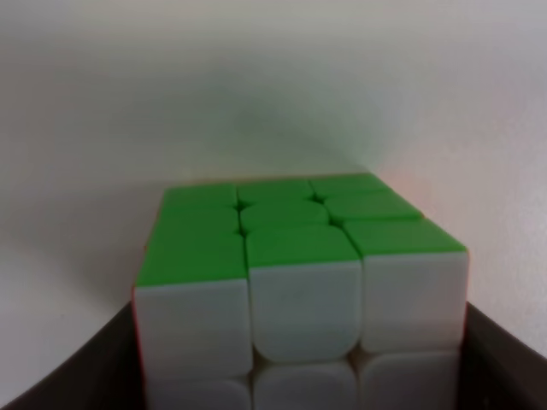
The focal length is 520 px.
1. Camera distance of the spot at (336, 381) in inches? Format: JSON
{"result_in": 3.6}
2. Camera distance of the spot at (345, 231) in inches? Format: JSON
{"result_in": 3.7}
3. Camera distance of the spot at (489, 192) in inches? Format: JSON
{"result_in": 5.4}
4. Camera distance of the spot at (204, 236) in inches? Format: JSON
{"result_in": 3.9}
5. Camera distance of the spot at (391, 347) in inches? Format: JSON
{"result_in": 3.5}
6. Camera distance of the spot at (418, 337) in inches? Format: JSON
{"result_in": 3.5}
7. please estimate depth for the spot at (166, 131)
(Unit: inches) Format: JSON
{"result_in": 5.2}
